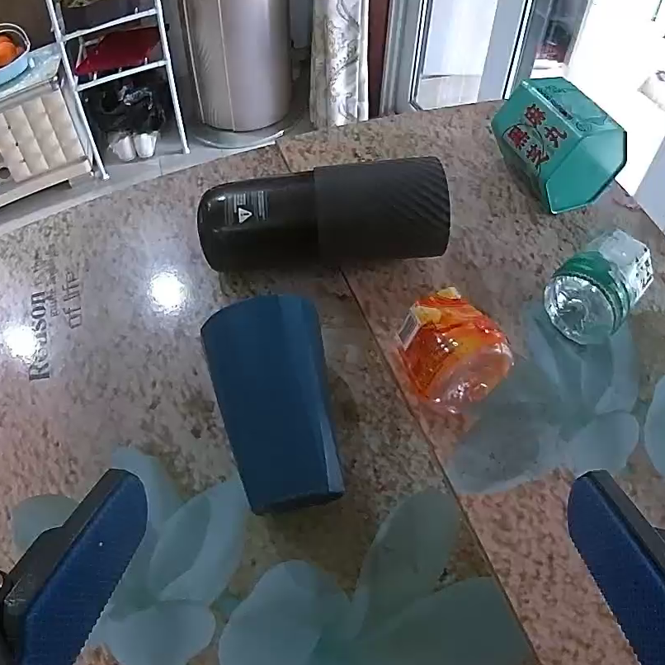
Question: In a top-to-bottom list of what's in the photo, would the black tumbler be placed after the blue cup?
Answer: No

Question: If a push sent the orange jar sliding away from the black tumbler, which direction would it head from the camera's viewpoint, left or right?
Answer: Right

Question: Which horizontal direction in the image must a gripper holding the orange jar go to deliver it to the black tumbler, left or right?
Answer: Left

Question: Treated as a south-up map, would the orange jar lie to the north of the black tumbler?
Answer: Yes

